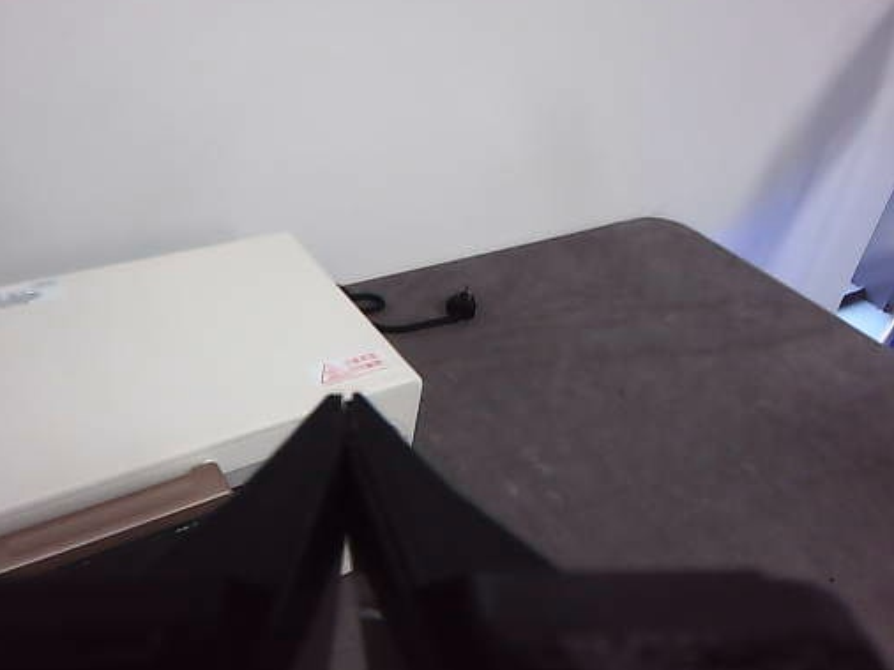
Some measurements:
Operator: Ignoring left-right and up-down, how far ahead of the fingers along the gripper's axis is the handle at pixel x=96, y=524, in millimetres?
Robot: Something like 241 millimetres.
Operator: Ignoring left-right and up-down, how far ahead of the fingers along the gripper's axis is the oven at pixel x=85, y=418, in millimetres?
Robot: Something like 300 millimetres.
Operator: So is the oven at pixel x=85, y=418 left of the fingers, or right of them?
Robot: Easy: left.
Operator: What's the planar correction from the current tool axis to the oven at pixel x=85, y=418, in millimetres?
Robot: Shift 152 millimetres left and 179 millimetres down.
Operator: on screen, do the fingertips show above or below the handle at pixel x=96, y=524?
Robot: In the photo, the fingertips are above the handle at pixel x=96, y=524.
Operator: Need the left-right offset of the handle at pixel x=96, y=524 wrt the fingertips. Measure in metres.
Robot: 0.131 metres left.
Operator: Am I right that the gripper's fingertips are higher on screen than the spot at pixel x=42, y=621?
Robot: Yes.
